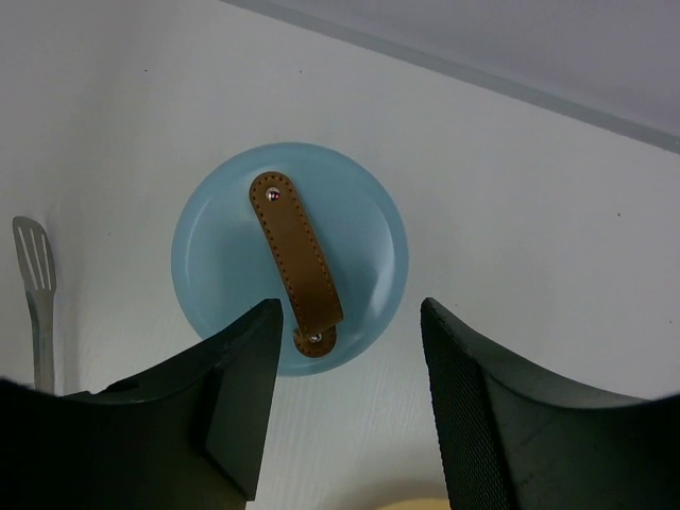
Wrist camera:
the spot at pixel x=111, y=227 distance from viewpoint (centimetres): 33
the spot at pixel x=629, y=185 vs the spot at pixel x=611, y=43 nearer: spot at pixel x=611, y=43
3D dist the spot at pixel x=645, y=27 to the spot at pixel x=629, y=185 (centimetres): 15
the spot at pixel x=180, y=338/the spot at pixel x=631, y=111 farther from lens: spot at pixel x=631, y=111
the spot at pixel x=97, y=347 camera distance (centimetres): 31
the spot at pixel x=645, y=27 camera range (centimetres): 33
dist the spot at pixel x=611, y=43 to the spot at pixel x=97, y=347 (centimetres): 49
